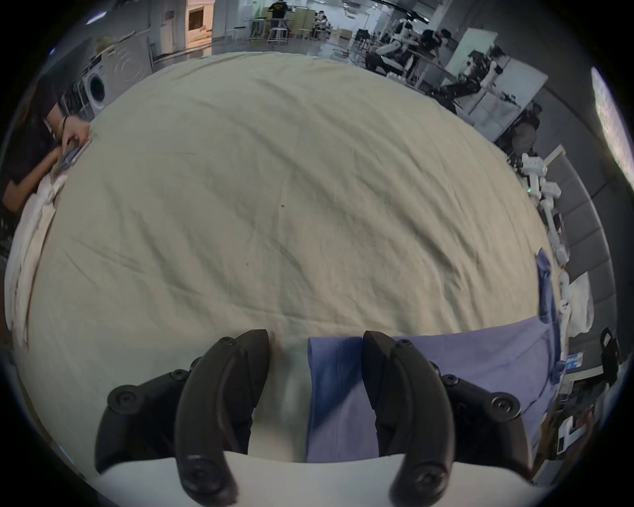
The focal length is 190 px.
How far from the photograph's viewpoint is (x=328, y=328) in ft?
0.356

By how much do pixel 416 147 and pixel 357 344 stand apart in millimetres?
269

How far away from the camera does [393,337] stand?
113mm

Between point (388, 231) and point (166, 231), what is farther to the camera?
point (388, 231)

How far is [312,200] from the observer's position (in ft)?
0.465

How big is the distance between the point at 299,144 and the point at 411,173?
0.428ft

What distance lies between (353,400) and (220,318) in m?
0.103

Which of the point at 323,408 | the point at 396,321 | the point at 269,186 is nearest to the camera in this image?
the point at 323,408

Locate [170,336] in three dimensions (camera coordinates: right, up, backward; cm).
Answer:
(-9.2, -5.1, -8.6)

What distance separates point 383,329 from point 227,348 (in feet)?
0.315

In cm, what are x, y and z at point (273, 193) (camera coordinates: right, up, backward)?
(-3.4, 4.7, -13.7)

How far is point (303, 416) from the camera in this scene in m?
0.086

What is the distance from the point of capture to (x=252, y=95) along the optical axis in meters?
0.197

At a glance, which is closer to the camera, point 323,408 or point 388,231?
point 323,408

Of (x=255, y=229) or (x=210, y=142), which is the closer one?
(x=255, y=229)

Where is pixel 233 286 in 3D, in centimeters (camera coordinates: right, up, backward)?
(-5.2, -2.0, -10.7)

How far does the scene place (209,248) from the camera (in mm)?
112

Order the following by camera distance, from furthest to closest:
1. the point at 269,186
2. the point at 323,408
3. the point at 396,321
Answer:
the point at 269,186 > the point at 396,321 > the point at 323,408

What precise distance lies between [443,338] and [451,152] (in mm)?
331

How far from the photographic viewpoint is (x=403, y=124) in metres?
0.245

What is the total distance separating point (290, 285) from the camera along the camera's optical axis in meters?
0.114

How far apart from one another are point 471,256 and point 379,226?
0.123 meters

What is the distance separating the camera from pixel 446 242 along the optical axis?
0.518 ft
